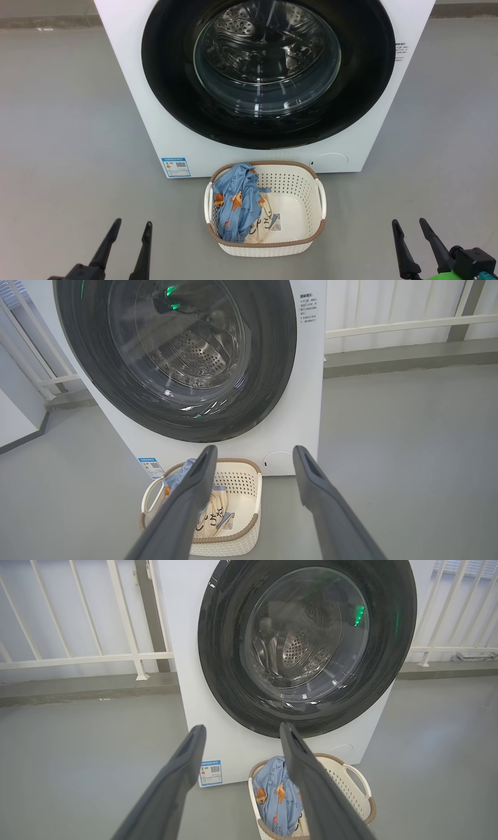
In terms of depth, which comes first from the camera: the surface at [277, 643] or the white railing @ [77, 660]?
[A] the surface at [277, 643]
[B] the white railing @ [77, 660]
A
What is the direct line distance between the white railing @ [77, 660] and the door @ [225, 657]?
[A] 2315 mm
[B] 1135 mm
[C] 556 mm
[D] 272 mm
B
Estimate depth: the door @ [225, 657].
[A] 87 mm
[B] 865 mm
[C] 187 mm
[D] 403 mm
D
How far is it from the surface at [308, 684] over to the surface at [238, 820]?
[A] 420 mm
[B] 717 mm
A
